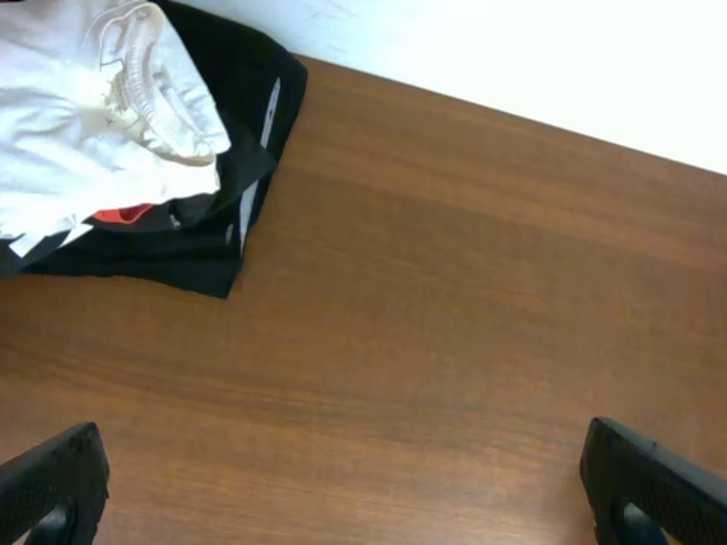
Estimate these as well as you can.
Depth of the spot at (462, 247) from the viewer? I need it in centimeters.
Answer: Depth: 57.9 cm.
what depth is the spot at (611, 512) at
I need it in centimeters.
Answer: Its depth is about 8.7 cm.
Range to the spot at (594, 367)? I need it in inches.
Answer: Roughly 22.8 in from the viewpoint.
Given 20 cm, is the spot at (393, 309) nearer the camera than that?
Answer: no
